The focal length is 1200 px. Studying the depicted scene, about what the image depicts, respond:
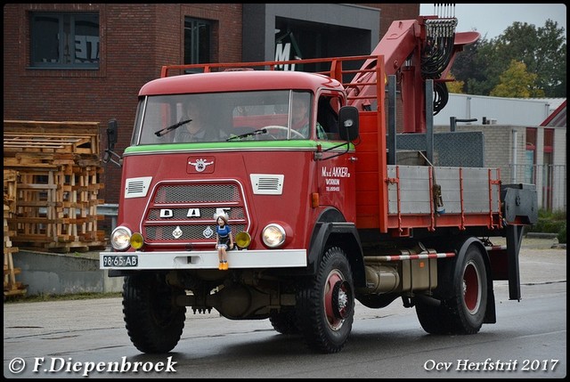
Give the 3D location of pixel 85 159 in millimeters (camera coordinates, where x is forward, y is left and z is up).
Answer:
(24328, 4042, 630)

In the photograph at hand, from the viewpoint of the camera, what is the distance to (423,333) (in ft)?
52.0

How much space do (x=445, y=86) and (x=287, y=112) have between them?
6722 millimetres

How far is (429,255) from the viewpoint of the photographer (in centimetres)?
1507

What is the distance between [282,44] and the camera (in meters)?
36.2

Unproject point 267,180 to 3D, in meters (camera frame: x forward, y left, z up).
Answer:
(12.66, 0.18, 0.11)

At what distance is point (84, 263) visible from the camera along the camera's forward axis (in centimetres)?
2262

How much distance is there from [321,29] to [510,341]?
24.7 m

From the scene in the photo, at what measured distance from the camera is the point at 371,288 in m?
14.1

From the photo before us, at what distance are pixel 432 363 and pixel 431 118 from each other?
179 inches

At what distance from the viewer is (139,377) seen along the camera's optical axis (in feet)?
37.4

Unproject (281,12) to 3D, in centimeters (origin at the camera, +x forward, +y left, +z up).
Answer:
(3503, 9, 521)

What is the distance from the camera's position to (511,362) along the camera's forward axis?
12188mm

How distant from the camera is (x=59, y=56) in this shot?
33312 millimetres

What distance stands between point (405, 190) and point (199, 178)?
9.53 ft

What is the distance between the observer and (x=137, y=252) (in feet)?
41.5

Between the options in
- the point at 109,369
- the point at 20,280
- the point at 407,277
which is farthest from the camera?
the point at 20,280

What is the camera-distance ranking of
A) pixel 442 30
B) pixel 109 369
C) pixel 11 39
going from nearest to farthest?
pixel 109 369 → pixel 442 30 → pixel 11 39

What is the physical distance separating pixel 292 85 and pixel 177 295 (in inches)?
104

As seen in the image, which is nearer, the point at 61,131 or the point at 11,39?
the point at 61,131

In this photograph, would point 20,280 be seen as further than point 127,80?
No

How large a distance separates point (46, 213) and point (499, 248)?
10560 mm

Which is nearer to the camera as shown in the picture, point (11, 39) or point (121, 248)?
point (121, 248)
